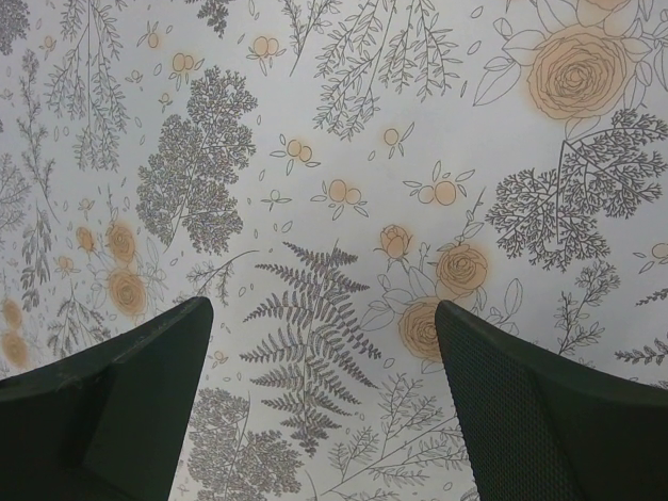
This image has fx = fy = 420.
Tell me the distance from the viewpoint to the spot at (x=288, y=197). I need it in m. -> 0.257 m
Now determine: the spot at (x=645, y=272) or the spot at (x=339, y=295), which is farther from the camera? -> The spot at (x=339, y=295)
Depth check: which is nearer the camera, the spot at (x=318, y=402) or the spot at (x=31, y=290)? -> The spot at (x=318, y=402)
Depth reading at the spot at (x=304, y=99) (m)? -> 0.239 m
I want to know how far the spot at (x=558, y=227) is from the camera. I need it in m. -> 0.208 m
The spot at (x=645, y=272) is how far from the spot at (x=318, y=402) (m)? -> 0.203 m
